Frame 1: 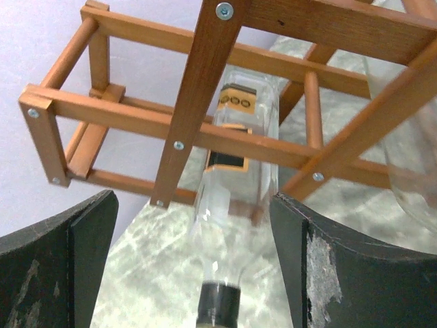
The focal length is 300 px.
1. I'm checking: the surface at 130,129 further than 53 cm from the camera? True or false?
false
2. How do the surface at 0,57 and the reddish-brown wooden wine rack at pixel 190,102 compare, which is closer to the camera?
The reddish-brown wooden wine rack at pixel 190,102 is closer to the camera.
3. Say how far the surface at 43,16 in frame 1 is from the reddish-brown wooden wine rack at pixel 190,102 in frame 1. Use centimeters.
Best guess: 25.7 cm.
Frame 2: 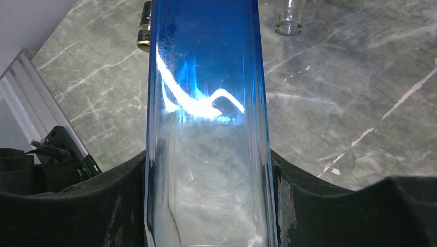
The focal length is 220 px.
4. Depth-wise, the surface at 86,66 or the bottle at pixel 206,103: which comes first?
That's the bottle at pixel 206,103.
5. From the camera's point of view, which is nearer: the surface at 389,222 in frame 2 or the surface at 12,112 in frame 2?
The surface at 389,222 in frame 2 is closest.
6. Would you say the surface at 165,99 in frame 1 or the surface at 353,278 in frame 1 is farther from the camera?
The surface at 165,99 in frame 1 is further.
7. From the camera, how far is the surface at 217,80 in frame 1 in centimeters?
Maybe 16.1 cm.
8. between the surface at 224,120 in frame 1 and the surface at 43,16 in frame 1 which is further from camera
The farther one is the surface at 43,16 in frame 1.
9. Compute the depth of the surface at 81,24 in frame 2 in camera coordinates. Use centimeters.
About 41.0 cm from the camera.
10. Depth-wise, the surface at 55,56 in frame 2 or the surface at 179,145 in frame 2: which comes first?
Should be the surface at 179,145 in frame 2.
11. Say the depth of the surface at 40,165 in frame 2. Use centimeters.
Depth: 30.9 cm.
